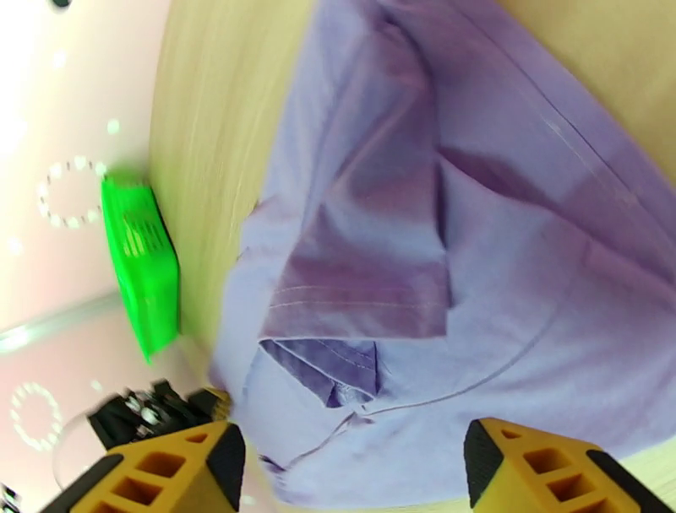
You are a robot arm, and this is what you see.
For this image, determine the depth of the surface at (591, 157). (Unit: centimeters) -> It's about 9.0 cm away.
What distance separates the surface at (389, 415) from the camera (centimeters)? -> 21.2 cm.
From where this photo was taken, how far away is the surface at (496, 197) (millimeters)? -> Its depth is about 123 mm.
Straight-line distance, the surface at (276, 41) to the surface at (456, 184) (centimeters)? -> The distance is about 15.2 cm.
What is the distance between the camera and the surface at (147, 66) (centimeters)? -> The camera is 39.3 cm from the surface at (147, 66).
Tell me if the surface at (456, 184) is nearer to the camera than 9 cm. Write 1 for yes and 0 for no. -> 0
